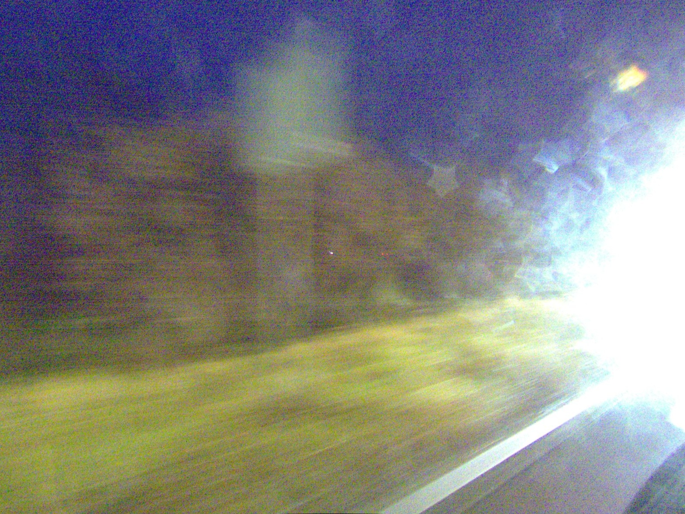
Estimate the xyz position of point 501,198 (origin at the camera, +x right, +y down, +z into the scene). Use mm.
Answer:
(4928, -1751, 13279)

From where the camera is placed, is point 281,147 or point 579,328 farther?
point 579,328

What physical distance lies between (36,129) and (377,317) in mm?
7062

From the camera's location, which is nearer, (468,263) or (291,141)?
(291,141)

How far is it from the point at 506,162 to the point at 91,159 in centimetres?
1192

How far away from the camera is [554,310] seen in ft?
28.3

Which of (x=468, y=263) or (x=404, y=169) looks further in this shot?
(x=468, y=263)

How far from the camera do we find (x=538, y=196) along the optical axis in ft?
43.5

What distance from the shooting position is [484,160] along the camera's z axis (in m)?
12.1

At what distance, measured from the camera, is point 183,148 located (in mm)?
7514

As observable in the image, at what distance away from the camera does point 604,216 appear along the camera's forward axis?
77.9 m

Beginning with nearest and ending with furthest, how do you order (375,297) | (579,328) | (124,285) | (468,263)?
(124,285) → (579,328) → (375,297) → (468,263)

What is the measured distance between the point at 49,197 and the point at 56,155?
1.11 meters

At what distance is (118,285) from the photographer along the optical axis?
4966mm

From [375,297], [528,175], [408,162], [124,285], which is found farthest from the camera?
[528,175]

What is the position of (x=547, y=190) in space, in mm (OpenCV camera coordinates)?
(6400, -2001, 13339)

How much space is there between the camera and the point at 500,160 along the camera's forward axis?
1374 cm

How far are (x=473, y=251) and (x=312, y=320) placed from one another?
6.22m

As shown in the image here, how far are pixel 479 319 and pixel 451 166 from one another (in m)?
7.98

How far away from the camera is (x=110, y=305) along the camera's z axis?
16.9 feet

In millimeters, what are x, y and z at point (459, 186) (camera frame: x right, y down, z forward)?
(3443, -1975, 12504)

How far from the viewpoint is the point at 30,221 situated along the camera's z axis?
6363 mm

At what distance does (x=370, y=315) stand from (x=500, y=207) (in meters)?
6.28
